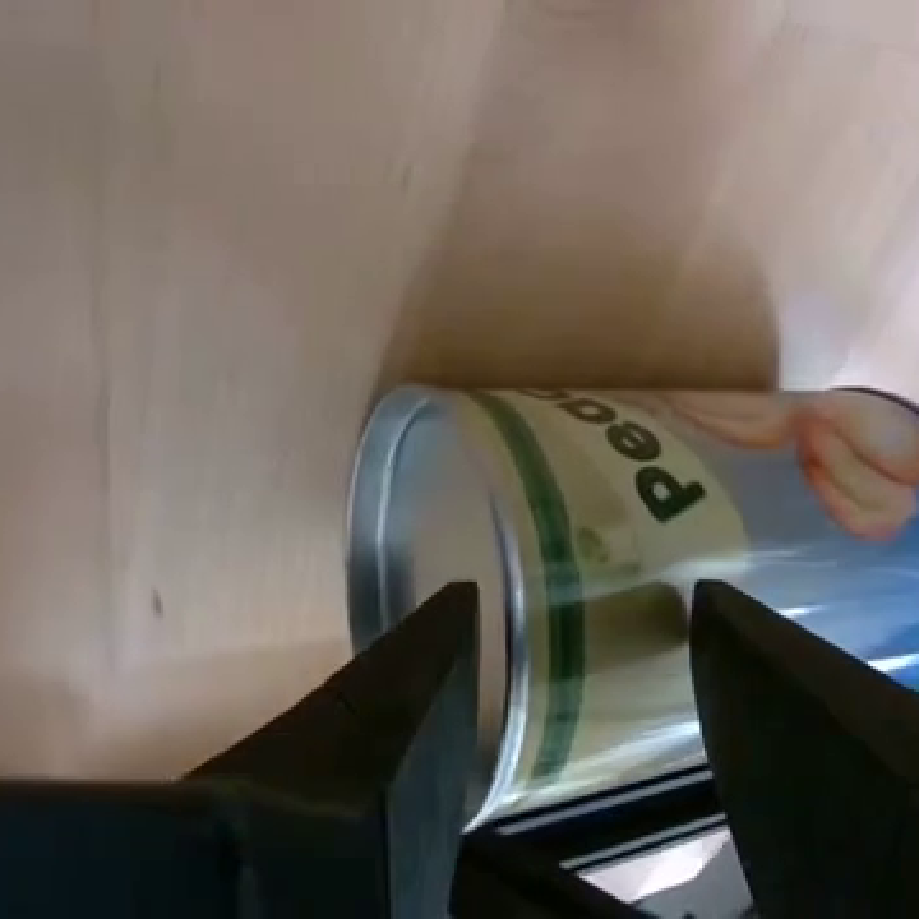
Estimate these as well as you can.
In the camera picture, the vertical way to aim at the can near column 580, row 499 is up.
Seen from the camera, the can near column 580, row 499 lies at a depth of 112 millimetres.
